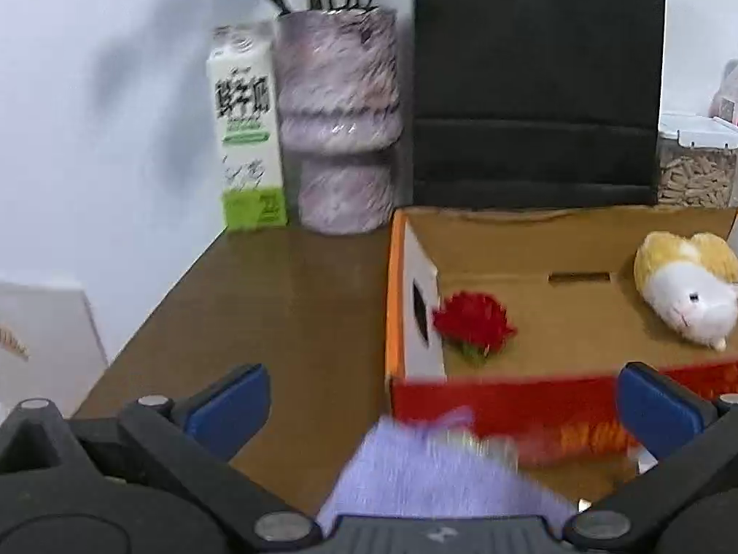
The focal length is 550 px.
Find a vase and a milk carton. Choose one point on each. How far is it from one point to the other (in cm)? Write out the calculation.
Vase: at (340, 121), depth ≈ 53.2 cm
Milk carton: at (243, 112), depth ≈ 55.7 cm
Offset across the image ≈ 11.7 cm
Depth offset = 55.7 - 53.2 = 2.5 cm
Total distance = √(offset across the image² + depth offset²) = √(11.7² + 2.5²) = 12.0 cm
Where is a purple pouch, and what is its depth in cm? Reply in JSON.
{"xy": [405, 474], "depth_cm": 22.0}
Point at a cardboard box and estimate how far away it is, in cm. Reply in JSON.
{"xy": [559, 269], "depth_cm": 49.3}
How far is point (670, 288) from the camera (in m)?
0.390
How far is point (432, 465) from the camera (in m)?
0.222
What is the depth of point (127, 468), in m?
0.080
